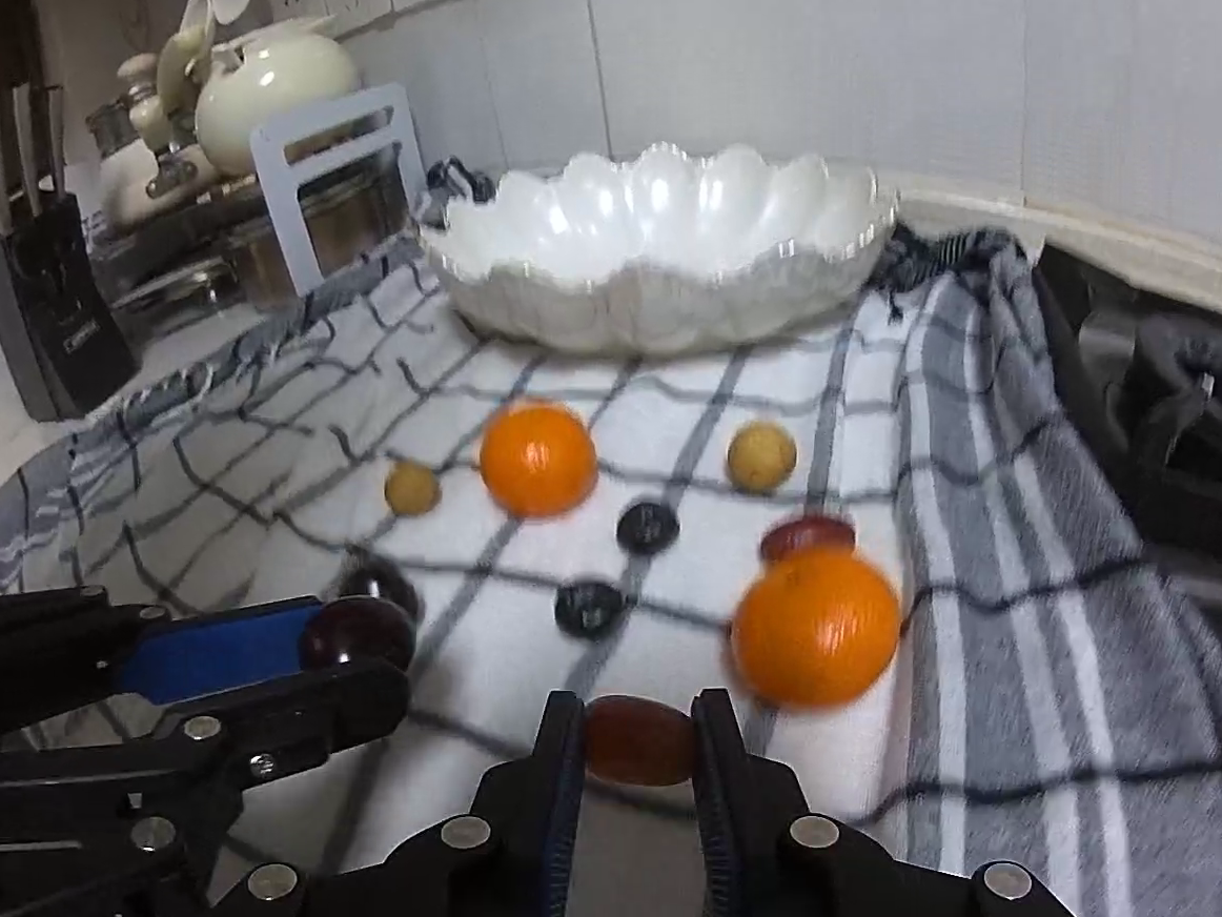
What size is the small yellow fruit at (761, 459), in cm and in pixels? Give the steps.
Real span ≈ 2.7 cm
Edge pixels: (761, 421), (761, 492)
Span in pixels = 492 - 421 = 71 px
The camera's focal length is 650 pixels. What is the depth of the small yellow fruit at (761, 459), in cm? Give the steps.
Depth = focal length * real span / span in pixels = 650 * 2.7 / 71 = 24.7 cm
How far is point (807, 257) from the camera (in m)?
0.253
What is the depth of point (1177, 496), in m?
0.152
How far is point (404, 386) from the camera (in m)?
0.335
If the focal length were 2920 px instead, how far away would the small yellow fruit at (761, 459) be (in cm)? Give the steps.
Depth = focal length * real span / span in pixels = 2920 * 2.7 / 71 = 111.0 cm
